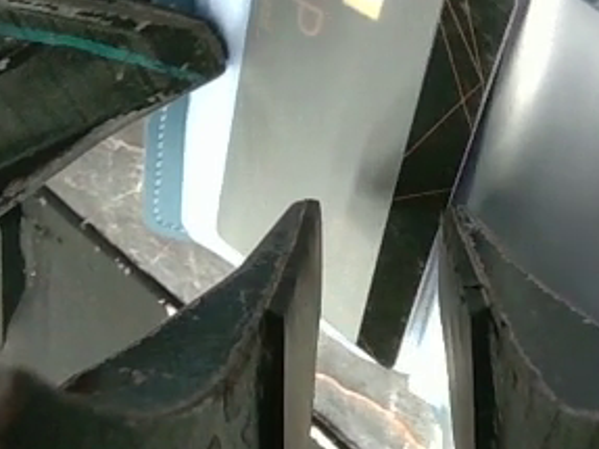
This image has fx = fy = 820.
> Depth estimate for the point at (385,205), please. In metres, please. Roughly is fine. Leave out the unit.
0.16
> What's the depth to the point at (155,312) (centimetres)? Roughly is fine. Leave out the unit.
25
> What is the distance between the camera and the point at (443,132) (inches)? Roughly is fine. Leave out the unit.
6
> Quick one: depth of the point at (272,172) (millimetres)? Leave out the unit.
181
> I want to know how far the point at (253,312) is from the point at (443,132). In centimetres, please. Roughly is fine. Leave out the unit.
6
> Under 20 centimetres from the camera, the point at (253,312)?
yes
